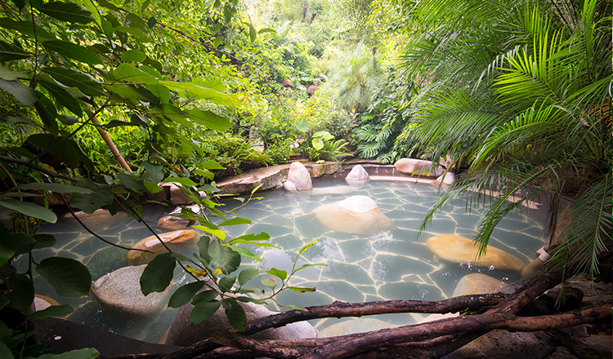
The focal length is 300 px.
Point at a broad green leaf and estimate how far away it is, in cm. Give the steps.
Pixel: (53, 188)
Endpoints: (13, 187), (91, 190)
Apparent size = √((91 − 13)² + (190 − 187)²) = 78 px
Actual size ≈ 16.3 cm
Depth = focal length × actual size ÷ apparent size = 300 × 16.3 ÷ 78 = 62.7 cm
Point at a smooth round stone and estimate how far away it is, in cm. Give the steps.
Pixel: (470, 253)
Endpoints: (426, 242), (523, 265)
Apparent size = √((523 − 426)² + (265 − 242)²) = 100 px
Actual size ≈ 94.8 cm
Depth = focal length × actual size ÷ apparent size = 300 × 94.8 ÷ 100 = 284.4 cm
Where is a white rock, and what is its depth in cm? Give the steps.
Pixel: (353, 216)
Endpoints: (311, 212), (391, 220)
Apparent size = √((391 − 311)² + (220 − 212)²) = 80 px
Actual size ≈ 101.3 cm
Depth = focal length × actual size ÷ apparent size = 300 × 101.3 ÷ 80 = 379.9 cm
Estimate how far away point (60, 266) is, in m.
0.70
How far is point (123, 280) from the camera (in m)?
2.06
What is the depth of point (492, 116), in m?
1.81
